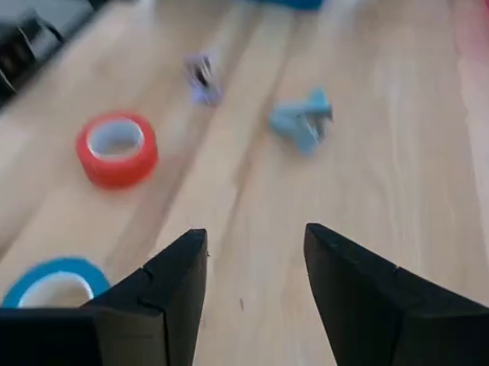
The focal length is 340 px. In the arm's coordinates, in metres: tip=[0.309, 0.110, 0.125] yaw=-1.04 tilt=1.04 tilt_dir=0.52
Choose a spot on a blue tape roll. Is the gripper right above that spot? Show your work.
Blue tape roll: at (72, 266)
Spot straight below the gripper: (233, 339)
Offset right in the picture ≈ -0.100 m
Offset up in the picture ≈ 0.033 m
Picture right, in the arm's axes = (cos(yaw), sin(yaw)) = (cos(-1.04), sin(-1.04)) = (0.506, -0.862)
Picture up, in the arm's axes = (-sin(yaw), cos(yaw)) = (0.862, 0.506)
Move = offset right · picture right + offset up · picture up = -0.100 · (0.506, -0.862) + 0.033 · (0.862, 0.506) = (-0.022, 0.103) m
Goal = tip + move = (0.309, 0.110) + (-0.022, 0.103) = (0.287, 0.213) m
Length of the move = √((-0.022)² + 0.103²) = 0.105 m
Lined up (within 0.02 m)? 0.105 ≥ 0.02, so no
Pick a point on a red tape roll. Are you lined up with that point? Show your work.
Red tape roll: at (117, 151)
Spot straight below the gripper: (233, 339)
Offset right in the picture ≈ -0.096 m
Offset up in the picture ≈ 0.141 m
Picture right, in the arm's axes = (cos(yaw), sin(yaw)) = (cos(-1.04), sin(-1.04)) = (0.506, -0.862)
Picture up, in the arm's axes = (-sin(yaw), cos(yaw)) = (0.862, 0.506)
Move = offset right · picture right + offset up · picture up = -0.096 · (0.506, -0.862) + 0.141 · (0.862, 0.506) = (0.073, 0.154) m
Goal = tip + move = (0.309, 0.110) + (0.073, 0.154) = (0.382, 0.264) m
Length of the move = √(0.073² + 0.154²) = 0.170 m
Lined up (within 0.02 m)? 0.170 ≥ 0.02, so no
